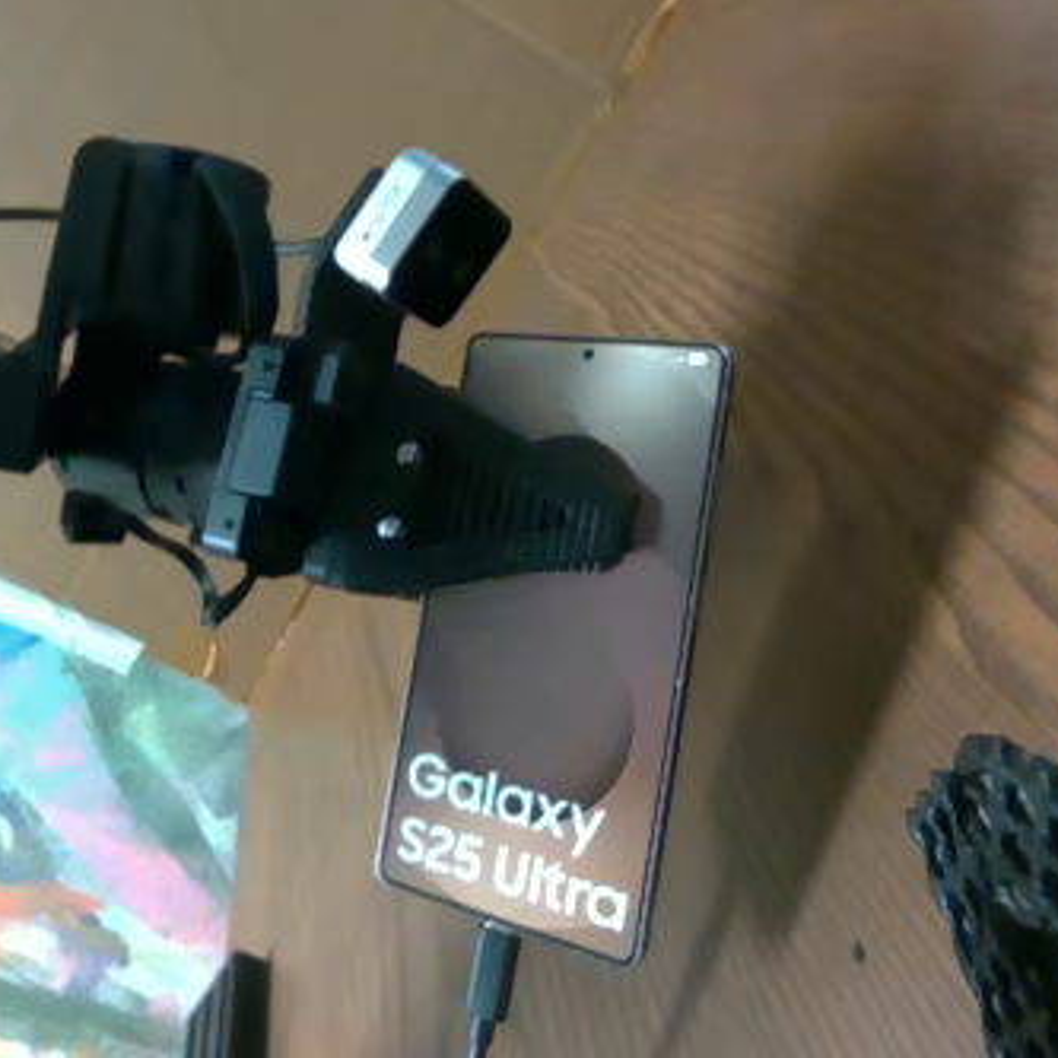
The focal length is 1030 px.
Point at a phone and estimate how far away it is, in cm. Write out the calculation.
Pixel: (522, 837)
Opposite edges: (424, 614), (687, 657)
Apparent size = √((687 − 424)² + (657 − 614)²) = 266 px
Real size ≈ 7.6 cm
Depth = focal length × real size ÷ apparent size = 1030 × 7.6 ÷ 266 = 29.4 cm
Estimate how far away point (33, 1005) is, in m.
1.072
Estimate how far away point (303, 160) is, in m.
0.772
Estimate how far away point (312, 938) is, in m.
0.533
